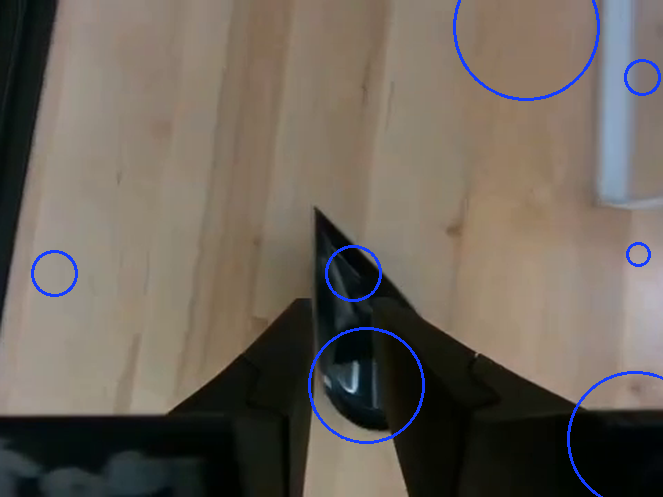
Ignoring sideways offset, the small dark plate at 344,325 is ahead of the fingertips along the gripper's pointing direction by 61mm.
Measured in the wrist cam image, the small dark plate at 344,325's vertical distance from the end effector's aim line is 37mm down.
